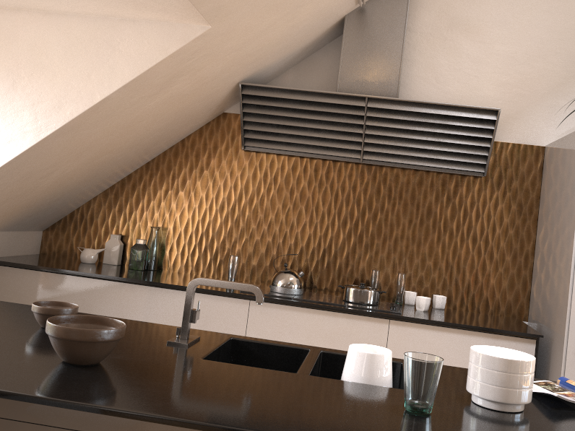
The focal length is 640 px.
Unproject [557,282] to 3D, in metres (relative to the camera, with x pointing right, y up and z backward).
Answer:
(1.41, -0.35, -3.32)

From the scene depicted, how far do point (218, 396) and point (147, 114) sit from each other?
2174 mm

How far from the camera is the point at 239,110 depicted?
4.16 meters

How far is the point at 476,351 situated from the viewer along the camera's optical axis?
5.92 feet

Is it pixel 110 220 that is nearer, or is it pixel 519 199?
pixel 519 199

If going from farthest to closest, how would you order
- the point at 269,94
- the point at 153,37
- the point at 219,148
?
the point at 219,148, the point at 269,94, the point at 153,37

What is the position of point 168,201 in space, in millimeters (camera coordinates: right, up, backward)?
(-774, 92, -4218)

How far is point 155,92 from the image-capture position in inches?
127

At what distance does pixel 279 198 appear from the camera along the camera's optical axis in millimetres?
4111

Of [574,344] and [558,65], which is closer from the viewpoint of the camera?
[574,344]

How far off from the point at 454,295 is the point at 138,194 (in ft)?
6.97

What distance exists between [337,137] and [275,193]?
0.55 m

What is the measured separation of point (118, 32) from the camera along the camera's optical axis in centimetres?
296

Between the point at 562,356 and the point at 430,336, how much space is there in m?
0.65

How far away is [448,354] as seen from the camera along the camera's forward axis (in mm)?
3359

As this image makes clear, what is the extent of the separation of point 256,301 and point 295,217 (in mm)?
1960

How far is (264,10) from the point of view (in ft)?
10.0

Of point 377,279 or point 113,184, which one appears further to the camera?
point 113,184

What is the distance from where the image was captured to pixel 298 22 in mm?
3443

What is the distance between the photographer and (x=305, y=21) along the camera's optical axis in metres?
3.49

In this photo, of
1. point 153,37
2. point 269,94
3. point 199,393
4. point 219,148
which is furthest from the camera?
point 219,148

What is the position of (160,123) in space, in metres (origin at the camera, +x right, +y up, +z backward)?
(-0.73, 0.53, -3.70)

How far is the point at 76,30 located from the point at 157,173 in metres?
1.38
